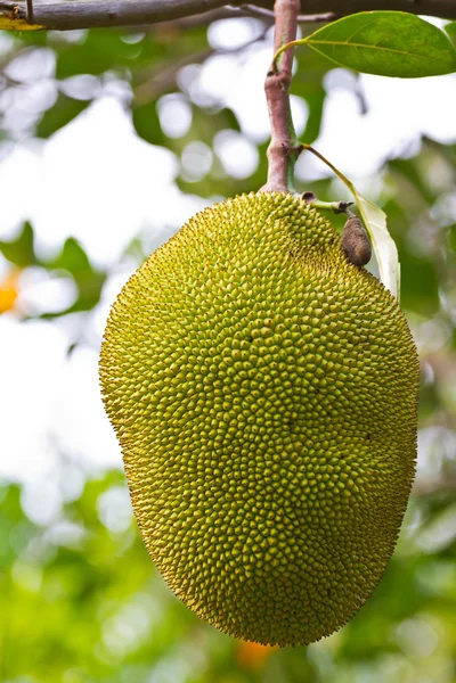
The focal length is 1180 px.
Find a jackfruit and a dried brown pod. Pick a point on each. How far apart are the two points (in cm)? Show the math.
Jackfruit: pixel (265, 418), depth ≈ 86.7 cm
Dried brown pod: pixel (356, 241), depth ≈ 95.3 cm
Offset across the image ≈ 15.7 cm
Depth offset = 95.3 - 86.7 = 8.6 cm
Total distance = √(offset across the image² + depth offset²) = √(15.7² + 8.6²) = 17.9 cm
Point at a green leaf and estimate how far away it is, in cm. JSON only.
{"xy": [374, 231], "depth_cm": 102.6}
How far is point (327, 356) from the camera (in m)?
0.883
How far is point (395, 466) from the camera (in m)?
0.907
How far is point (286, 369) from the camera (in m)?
0.873
